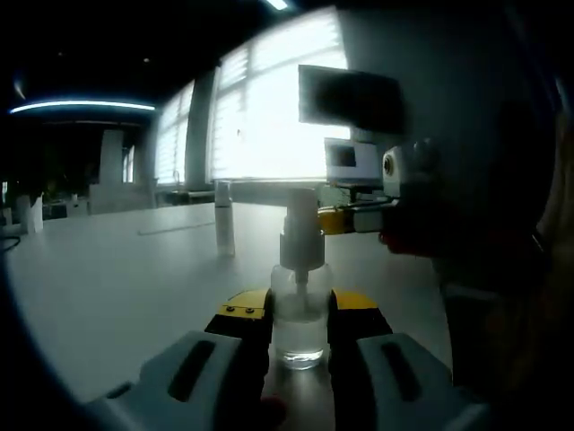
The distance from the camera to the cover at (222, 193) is twenty-nine centimetres.
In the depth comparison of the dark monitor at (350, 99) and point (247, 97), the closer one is the dark monitor at (350, 99).
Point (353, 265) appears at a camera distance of twenty-six centimetres.
